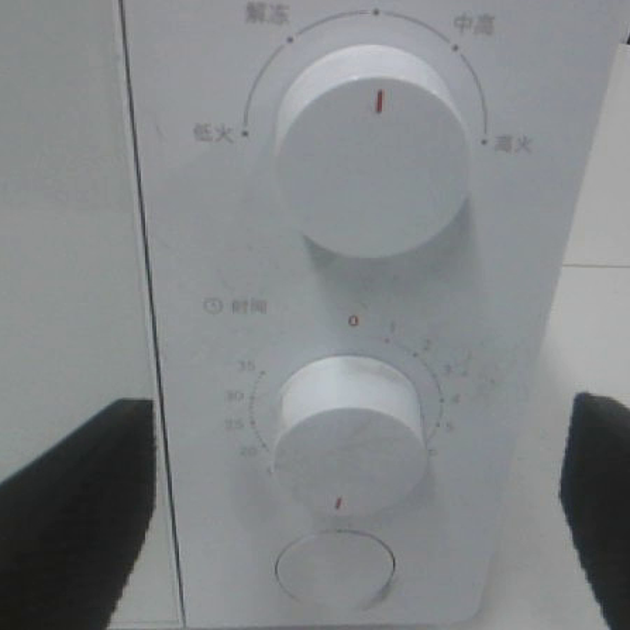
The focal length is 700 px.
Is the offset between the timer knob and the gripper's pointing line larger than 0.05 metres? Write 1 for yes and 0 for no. 0
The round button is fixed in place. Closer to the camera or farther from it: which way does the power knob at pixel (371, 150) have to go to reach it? farther
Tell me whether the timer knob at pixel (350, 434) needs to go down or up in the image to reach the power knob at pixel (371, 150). up
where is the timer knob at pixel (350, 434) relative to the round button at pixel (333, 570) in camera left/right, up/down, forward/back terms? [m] right 0.006; up 0.053; back 0.051
